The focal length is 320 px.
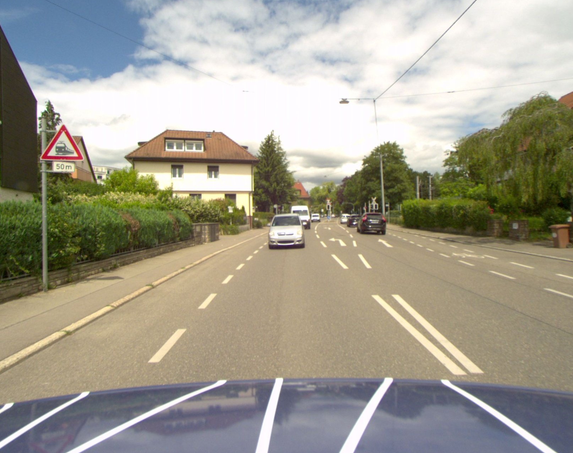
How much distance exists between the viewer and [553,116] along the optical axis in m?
13.3

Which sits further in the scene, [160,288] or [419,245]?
[419,245]

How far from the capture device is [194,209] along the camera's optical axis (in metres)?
23.9

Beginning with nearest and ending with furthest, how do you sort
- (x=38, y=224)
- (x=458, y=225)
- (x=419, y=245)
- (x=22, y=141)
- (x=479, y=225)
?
(x=38, y=224)
(x=22, y=141)
(x=419, y=245)
(x=479, y=225)
(x=458, y=225)

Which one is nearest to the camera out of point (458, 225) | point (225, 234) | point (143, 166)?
point (458, 225)

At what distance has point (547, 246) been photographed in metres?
14.6

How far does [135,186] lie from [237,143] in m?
12.9

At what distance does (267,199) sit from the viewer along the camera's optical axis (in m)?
57.1

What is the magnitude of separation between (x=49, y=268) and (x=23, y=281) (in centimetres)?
106

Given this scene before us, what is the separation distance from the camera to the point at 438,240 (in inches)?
797

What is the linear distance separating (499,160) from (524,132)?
2.76m

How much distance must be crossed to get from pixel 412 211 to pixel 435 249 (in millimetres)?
16038

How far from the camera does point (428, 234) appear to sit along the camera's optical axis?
23.5 metres

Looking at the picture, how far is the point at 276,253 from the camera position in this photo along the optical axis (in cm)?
1380

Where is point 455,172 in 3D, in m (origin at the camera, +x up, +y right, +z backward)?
(10.92, 34.34, -66.43)

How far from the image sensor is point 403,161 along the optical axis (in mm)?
72992

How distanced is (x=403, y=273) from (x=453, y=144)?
67.5 m

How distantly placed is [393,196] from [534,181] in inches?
2348

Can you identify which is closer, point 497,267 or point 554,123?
point 497,267

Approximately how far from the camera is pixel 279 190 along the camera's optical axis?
55.5 meters

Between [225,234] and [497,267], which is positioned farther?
[225,234]

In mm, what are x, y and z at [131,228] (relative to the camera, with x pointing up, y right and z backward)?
(-70, -5002, -10290)

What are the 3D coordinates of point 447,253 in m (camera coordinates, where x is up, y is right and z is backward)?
(-1.10, 6.67, -13.68)
